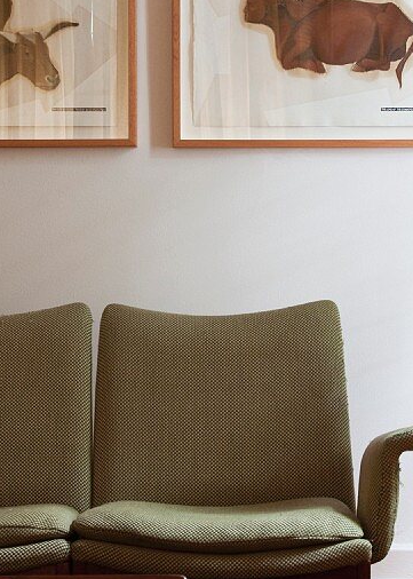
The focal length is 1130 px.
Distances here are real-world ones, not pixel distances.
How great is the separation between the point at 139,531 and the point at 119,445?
0.53m

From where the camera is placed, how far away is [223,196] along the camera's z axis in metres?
3.63

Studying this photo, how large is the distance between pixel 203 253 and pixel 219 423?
703 mm

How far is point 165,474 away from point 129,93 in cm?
124

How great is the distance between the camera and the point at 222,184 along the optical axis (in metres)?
3.63

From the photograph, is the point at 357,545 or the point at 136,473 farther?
the point at 136,473

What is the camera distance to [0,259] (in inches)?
144

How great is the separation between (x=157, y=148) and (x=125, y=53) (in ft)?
1.04

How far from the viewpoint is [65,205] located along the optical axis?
12.0 ft

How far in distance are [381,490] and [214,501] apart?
61 cm

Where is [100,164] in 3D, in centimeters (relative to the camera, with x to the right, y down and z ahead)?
(-34, -40, 365)

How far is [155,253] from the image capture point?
12.0ft

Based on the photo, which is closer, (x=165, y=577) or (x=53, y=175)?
(x=165, y=577)

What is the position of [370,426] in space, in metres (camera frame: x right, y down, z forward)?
(0.53, 0.44, 3.62)

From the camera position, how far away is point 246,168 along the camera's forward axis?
11.9 ft

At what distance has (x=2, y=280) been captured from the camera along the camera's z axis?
3.67 m

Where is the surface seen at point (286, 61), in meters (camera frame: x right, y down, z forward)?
(0.26, -0.72, 3.59)

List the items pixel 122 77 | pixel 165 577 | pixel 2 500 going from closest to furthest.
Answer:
1. pixel 165 577
2. pixel 2 500
3. pixel 122 77

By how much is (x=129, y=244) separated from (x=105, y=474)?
0.85 metres

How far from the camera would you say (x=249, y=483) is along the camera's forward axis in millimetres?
3082

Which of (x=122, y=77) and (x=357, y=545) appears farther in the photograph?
(x=122, y=77)

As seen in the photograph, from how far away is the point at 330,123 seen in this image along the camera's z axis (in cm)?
359

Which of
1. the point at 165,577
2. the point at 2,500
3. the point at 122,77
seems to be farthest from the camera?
the point at 122,77
